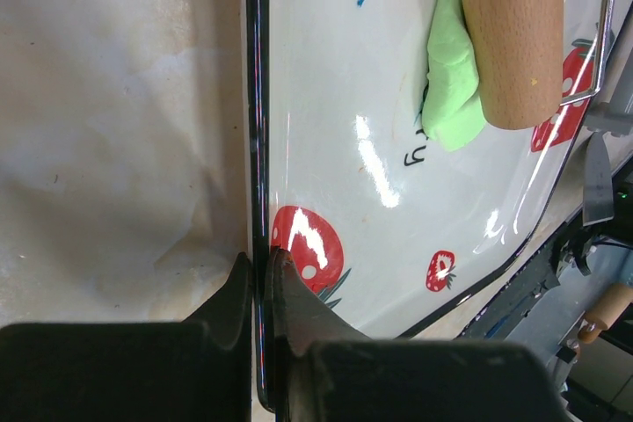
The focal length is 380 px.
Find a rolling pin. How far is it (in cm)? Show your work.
Pixel: (515, 26)
Edges: (476, 64), (562, 64)
Apparent span = 562 - 476 = 86 px
True span ≈ 3.3 cm
Distance from the camera = focal length · true span / apparent span = 380 · 3.3 / 86 = 14.6 cm
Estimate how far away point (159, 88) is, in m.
0.106
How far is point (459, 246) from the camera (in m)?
0.267
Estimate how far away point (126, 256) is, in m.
0.124
